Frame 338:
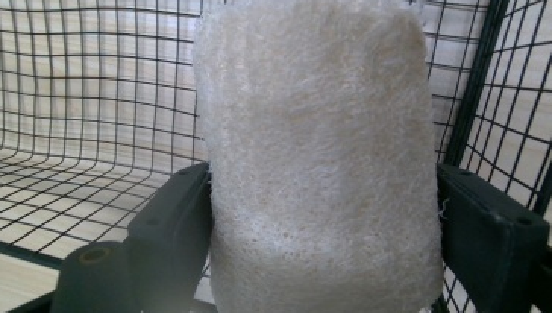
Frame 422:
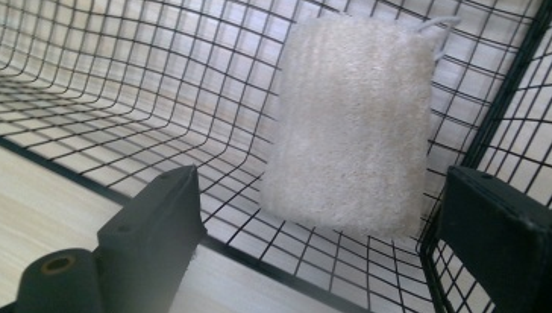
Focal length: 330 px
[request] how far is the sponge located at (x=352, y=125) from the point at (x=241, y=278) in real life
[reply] 136 millimetres
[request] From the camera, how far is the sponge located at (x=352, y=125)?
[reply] 112 millimetres
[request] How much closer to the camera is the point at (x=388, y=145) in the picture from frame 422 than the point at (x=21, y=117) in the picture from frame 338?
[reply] 116 millimetres
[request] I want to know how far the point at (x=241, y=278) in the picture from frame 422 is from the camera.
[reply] 205 millimetres
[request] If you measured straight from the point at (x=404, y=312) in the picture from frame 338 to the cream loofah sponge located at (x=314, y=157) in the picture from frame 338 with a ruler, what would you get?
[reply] 44 millimetres
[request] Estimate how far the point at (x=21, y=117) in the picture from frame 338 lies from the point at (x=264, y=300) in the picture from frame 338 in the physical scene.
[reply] 233 millimetres
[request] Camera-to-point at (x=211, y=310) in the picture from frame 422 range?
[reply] 215 millimetres
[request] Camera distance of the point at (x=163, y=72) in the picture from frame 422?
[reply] 203 millimetres
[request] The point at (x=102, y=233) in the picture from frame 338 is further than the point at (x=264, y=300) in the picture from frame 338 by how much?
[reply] 153 millimetres
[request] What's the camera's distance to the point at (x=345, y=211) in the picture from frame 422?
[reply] 112 millimetres
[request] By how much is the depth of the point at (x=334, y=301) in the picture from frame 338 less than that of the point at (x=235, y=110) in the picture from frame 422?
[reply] 117 millimetres
